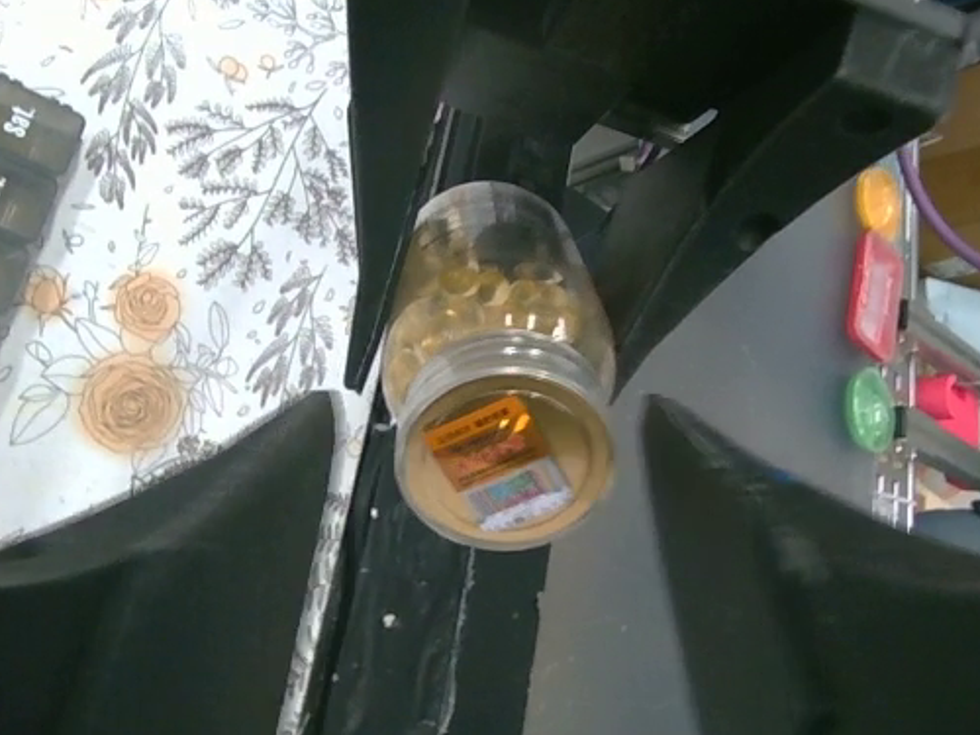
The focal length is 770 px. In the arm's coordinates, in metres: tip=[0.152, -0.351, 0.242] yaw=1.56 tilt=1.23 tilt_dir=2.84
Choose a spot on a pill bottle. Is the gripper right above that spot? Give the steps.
Pill bottle: pixel (500, 361)
Going straight down, the gripper lands at: (489, 411)
Gap right in the image ≈ -0.011 m
Gap up in the image ≈ 0.006 m
Image right, in the arm's axes = (cos(yaw), sin(yaw)) = (cos(1.56), sin(1.56)) = (0.011, 1.000)
Image up, in the arm's axes = (-sin(yaw), cos(yaw)) = (-1.000, 0.011)
Move = gap right × image right + gap up × image up = -0.011 × (0.011, 1.000) + 0.006 × (-1.000, 0.011) = (-0.006, -0.011) m
Goal = tip + move = (0.152, -0.351) + (-0.006, -0.011) = (0.146, -0.362) m
Distance to move = √((-0.006)² + (-0.011)²) = 0.013 m
Lined up (within 0.02 m)? 0.013 < 0.02, so yes
